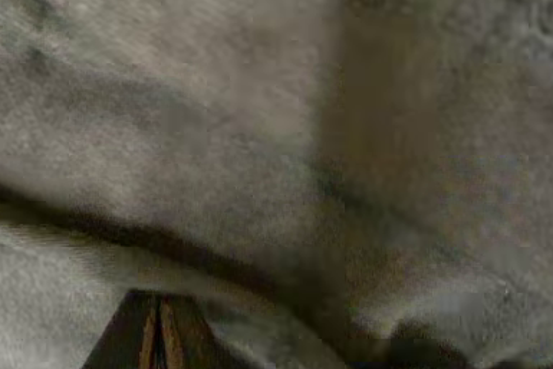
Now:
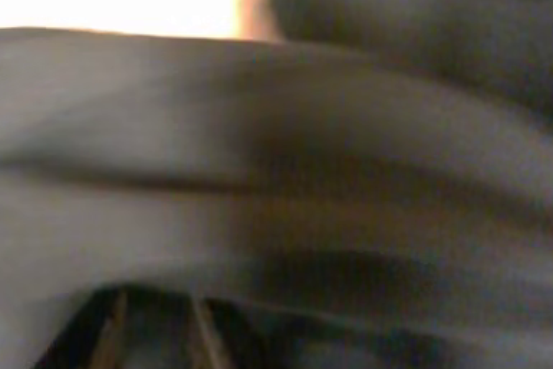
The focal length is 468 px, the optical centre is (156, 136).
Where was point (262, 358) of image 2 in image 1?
on the gripper
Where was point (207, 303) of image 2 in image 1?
on the gripper
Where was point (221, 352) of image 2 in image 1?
on the gripper
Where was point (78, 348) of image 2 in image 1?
on the gripper
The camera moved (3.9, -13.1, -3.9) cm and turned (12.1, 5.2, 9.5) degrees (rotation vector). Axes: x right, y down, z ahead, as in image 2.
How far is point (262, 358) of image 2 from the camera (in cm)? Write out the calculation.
In image 1: it moves with the camera, so can't triangulate
Depth by eye ≈ 6.2 cm
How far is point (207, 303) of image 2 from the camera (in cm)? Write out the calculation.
In image 1: it moves with the camera, so can't triangulate
Depth by eye ≈ 8.2 cm
